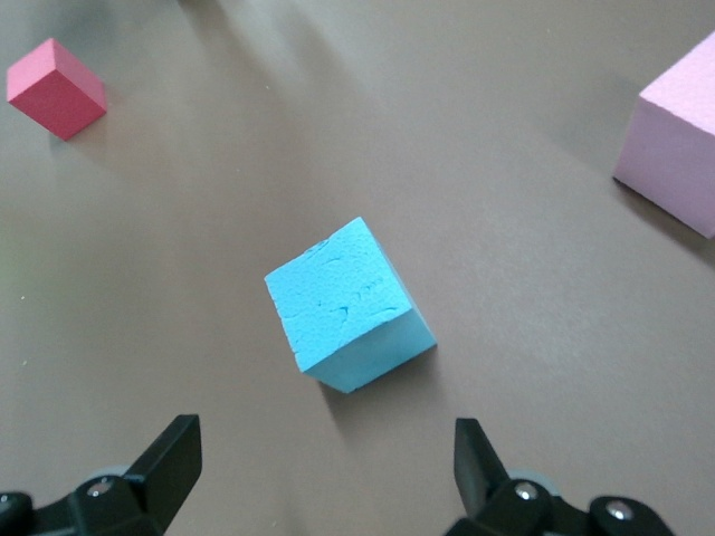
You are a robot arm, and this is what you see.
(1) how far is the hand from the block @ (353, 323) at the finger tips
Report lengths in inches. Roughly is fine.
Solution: Around 2 inches to the block @ (353, 323).
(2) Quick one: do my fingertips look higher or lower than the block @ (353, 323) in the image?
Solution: The fingertips are lower in the image.
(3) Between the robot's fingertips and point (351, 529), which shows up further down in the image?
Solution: In the image, point (351, 529) appears further down.
